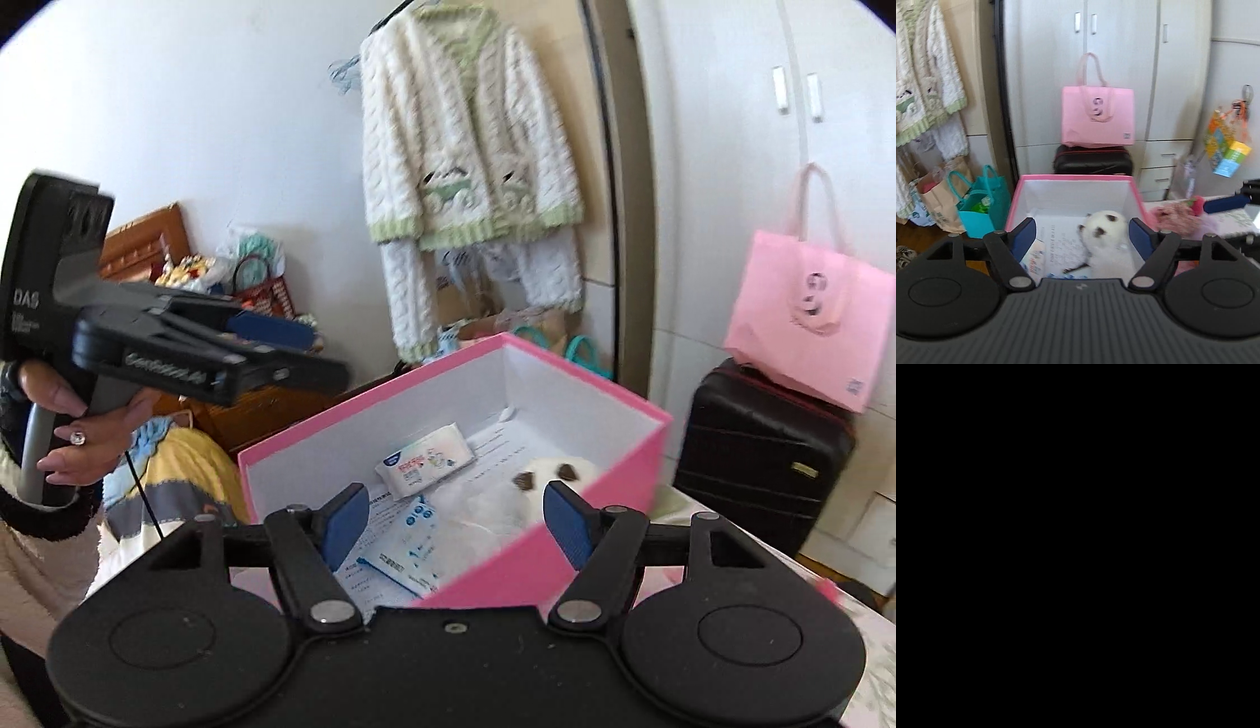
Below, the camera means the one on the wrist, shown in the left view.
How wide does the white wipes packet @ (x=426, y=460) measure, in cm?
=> It measures about 4.5 cm.
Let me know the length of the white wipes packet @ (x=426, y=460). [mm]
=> I'd say 91 mm.
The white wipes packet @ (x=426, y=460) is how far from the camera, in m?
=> I'd estimate 0.398 m.
